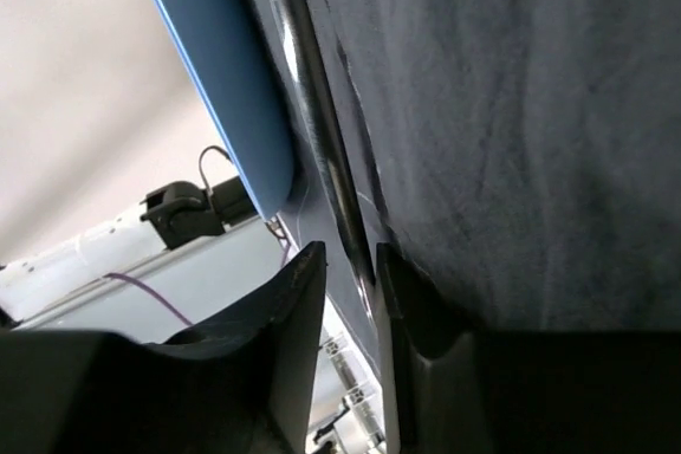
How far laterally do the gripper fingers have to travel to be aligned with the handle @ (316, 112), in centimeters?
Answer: 0.6 cm left.
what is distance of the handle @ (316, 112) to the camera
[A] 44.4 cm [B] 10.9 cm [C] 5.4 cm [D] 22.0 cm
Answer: [B] 10.9 cm
